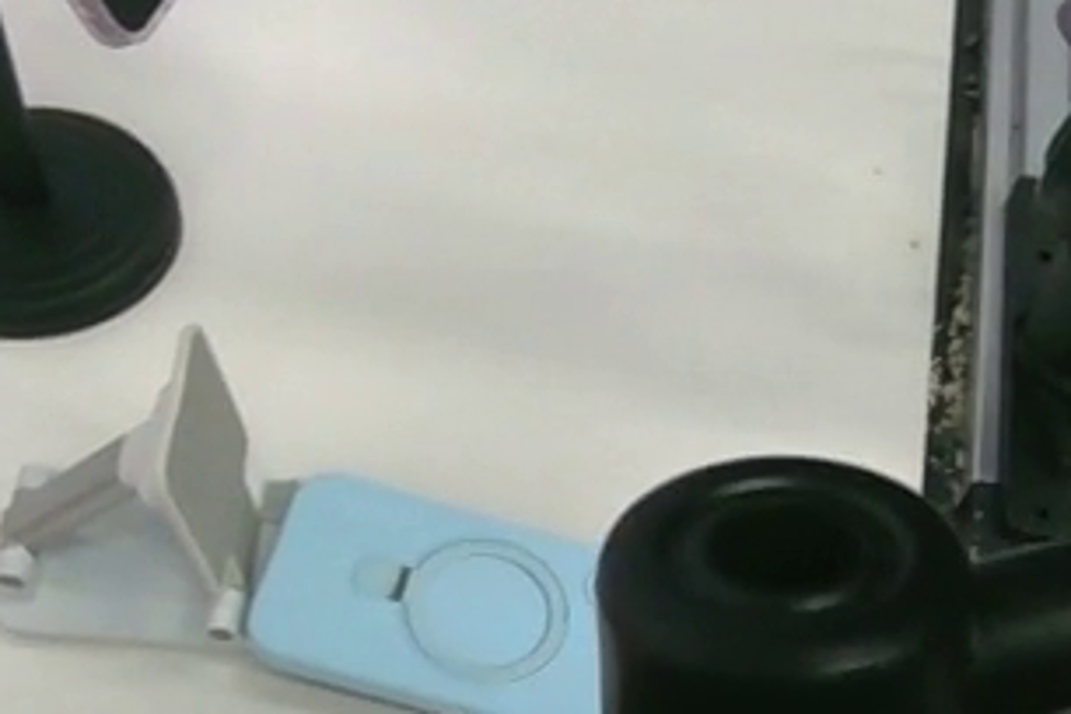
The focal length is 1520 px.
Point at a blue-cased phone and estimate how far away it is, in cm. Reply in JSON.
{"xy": [425, 603], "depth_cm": 51.6}
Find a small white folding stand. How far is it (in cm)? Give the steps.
Location: (117, 593)
Edges: (21, 477), (258, 489)
Size in the image = √((258 − 21)² + (489 − 477)²) = 237 px
Physical size ≈ 7.8 cm
Depth = focal length × physical size / size in the image = 1520 × 7.8 / 237 = 50.0 cm
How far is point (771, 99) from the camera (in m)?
0.709
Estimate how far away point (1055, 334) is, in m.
0.606
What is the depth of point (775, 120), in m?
0.701
